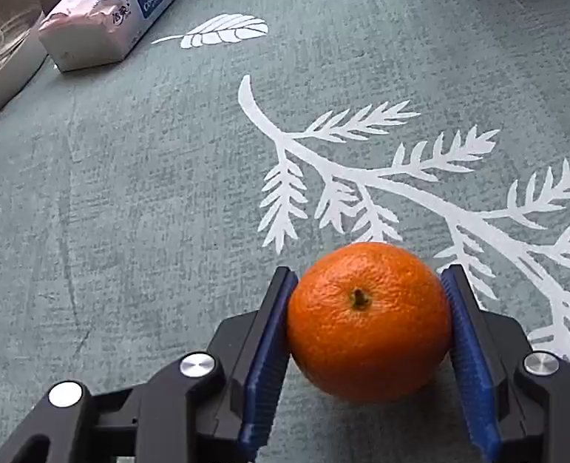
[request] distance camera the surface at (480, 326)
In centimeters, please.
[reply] 8.8 cm
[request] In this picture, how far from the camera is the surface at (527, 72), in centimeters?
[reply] 16.8 cm
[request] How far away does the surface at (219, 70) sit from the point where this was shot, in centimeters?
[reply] 24.3 cm
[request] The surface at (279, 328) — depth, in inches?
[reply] 4.0 in
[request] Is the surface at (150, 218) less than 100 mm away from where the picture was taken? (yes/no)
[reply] no
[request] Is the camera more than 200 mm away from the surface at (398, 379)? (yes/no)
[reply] no
